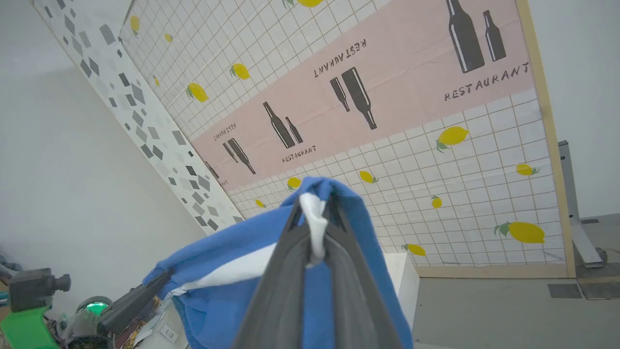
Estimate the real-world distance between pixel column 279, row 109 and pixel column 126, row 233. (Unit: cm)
approx. 141.2 centimetres
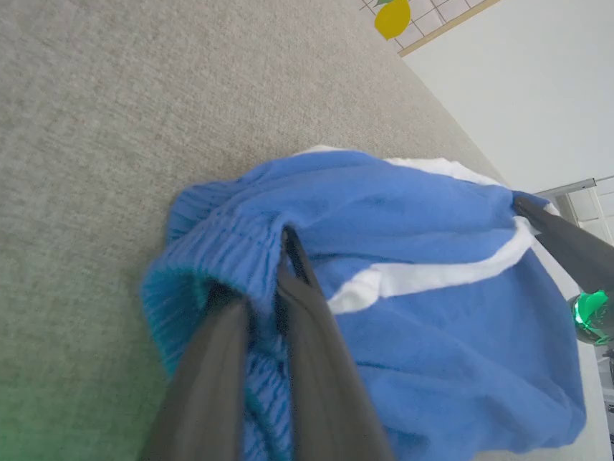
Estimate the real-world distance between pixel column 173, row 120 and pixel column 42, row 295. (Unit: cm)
approx. 6.2 centimetres
